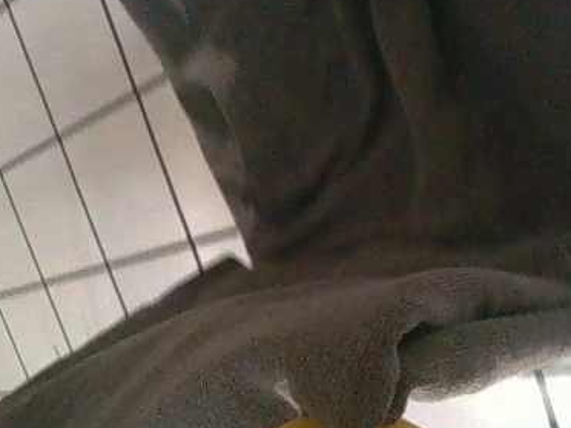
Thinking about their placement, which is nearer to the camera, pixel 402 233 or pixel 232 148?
pixel 402 233

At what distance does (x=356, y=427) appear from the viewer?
0.08 metres

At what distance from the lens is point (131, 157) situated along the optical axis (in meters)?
0.41

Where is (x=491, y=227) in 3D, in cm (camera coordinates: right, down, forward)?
(8.3, 0.6, 23.8)

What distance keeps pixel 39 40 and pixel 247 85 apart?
20.1 cm

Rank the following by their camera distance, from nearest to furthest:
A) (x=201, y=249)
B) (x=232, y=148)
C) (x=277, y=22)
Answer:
(x=277, y=22), (x=232, y=148), (x=201, y=249)

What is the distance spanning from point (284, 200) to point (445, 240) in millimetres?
95

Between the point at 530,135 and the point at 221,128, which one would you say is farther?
the point at 221,128

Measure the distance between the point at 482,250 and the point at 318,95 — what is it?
0.11m

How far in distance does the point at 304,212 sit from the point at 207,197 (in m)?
0.09

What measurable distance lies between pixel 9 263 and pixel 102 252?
0.473 feet

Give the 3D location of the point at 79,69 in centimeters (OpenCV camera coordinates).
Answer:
(-13.6, -9.6, 41.6)

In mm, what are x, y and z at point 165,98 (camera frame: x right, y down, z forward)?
(-72, -69, 372)

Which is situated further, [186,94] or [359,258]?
[186,94]

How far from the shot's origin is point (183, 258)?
1.325ft

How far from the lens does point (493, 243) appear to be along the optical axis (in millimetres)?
236

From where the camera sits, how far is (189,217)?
38.8 cm

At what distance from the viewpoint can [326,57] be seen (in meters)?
0.28

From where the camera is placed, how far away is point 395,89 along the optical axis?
0.853 feet

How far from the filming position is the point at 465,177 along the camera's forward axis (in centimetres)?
24.3

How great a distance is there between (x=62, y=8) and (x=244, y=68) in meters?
0.17

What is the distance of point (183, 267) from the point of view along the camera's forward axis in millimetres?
407

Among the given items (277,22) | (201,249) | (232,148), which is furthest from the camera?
(201,249)
